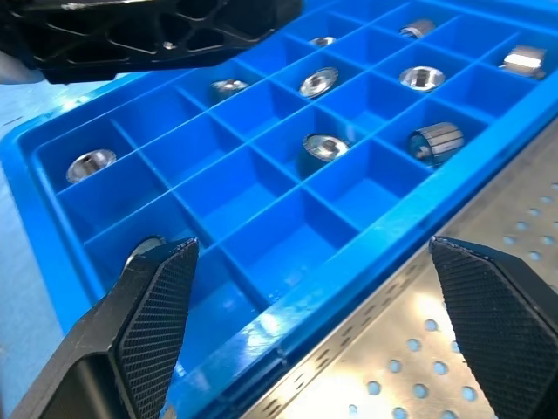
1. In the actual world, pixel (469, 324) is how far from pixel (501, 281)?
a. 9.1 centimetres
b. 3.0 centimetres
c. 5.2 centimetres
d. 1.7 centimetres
d
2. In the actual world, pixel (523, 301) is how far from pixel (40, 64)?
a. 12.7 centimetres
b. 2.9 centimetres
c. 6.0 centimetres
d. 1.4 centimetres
a
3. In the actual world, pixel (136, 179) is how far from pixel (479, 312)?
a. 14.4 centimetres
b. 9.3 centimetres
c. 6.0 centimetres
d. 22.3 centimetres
d
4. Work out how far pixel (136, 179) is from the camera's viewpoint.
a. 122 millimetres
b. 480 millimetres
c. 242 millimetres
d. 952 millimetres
c
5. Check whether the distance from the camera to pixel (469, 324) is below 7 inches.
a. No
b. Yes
b
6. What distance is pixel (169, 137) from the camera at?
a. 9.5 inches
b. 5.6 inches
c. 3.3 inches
a
